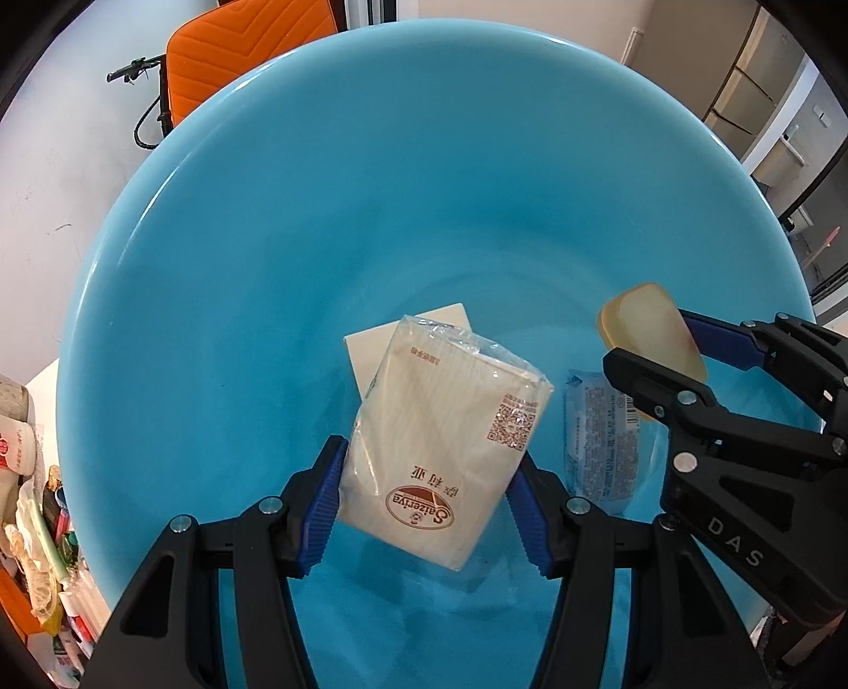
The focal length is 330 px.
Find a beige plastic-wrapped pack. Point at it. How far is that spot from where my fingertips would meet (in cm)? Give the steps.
Where the fingertips would meet: pixel (423, 443), depth ~ 13.1 cm
Beige plastic-wrapped pack: pixel (451, 407), depth ~ 10.0 cm
Ahead = object depth - fingertip depth = 10.0 - 13.1 = -3.1 cm
Right of the fingertips ~ 0.9 cm
Down from the fingertips ~ -1.9 cm
Total distance = sqrt(ahead**2 + right**2 + down**2) = sqrt((-3.1)**2 + 0.9**2 + (-1.9)**2) = 3.7 cm
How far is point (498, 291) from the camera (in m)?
0.179
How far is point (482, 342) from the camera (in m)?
0.103
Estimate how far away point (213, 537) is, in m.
0.063
